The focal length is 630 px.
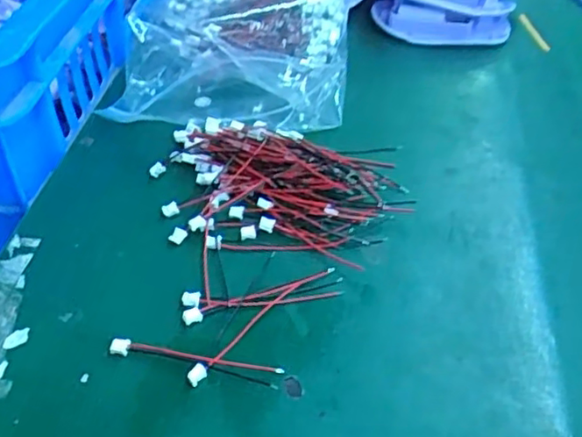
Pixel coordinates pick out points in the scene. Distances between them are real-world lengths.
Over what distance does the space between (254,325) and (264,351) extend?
0.015 m

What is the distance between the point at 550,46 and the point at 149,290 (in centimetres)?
31.3

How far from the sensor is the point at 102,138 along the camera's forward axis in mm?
355

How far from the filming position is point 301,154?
0.328 meters

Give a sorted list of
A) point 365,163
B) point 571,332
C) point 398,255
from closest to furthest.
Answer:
point 571,332
point 398,255
point 365,163

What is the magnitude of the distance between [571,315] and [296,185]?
0.139 m

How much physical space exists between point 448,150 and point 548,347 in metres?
0.129

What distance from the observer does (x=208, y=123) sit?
1.120 feet

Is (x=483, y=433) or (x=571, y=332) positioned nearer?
(x=483, y=433)

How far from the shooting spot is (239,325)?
0.270 m

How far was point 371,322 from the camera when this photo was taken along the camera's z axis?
0.270 meters

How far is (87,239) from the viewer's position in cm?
30.7

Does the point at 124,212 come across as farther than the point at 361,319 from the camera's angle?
Yes

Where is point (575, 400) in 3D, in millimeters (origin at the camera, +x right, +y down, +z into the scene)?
(110, 70, 243)

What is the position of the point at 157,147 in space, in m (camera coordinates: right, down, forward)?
(-0.073, -0.038, 0.344)

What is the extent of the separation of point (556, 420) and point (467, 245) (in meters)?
0.091

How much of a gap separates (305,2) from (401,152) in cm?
12.3

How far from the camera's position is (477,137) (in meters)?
0.356

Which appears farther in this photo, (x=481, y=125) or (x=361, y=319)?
(x=481, y=125)

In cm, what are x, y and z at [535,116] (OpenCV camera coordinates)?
(14.6, -6.1, 37.3)

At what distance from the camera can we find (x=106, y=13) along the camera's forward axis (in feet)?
1.359

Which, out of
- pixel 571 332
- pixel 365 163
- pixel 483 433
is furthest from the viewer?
pixel 365 163

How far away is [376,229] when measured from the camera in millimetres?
305
